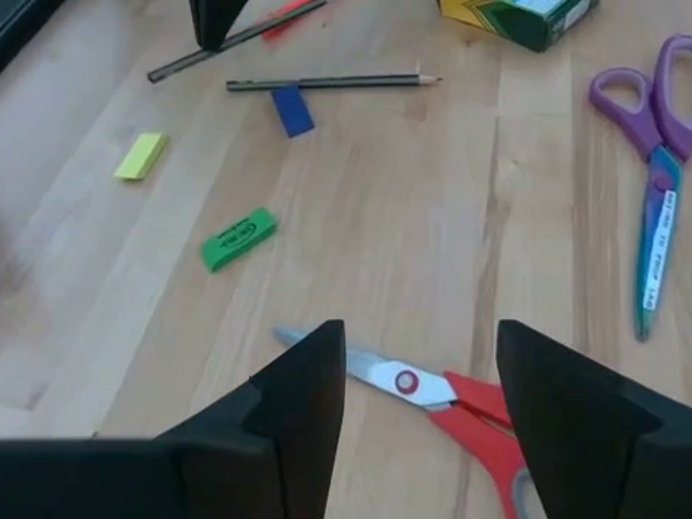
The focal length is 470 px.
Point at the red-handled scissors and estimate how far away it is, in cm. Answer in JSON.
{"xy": [462, 401], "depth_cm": 21.2}
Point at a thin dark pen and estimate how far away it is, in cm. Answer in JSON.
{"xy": [246, 37], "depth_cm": 41.7}
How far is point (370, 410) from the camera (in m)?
0.23
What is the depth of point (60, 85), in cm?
43.5
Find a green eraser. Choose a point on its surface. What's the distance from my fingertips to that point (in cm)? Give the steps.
Where the fingertips would meet: at (424, 343), depth ≈ 11.0 cm
Green eraser: at (223, 248), depth ≈ 28.8 cm
Ahead = object depth - fingertip depth = 28.8 - 11.0 = 17.8 cm
Right of the fingertips ≈ -10.6 cm
Down from the fingertips ≈ -2.6 cm
Straight-line distance = √(ahead² + right² + down²) = √(17.8² + (-10.6)² + (-2.6)²) = 20.9 cm
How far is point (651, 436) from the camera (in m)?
0.06
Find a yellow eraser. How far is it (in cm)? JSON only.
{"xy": [142, 155], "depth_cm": 34.9}
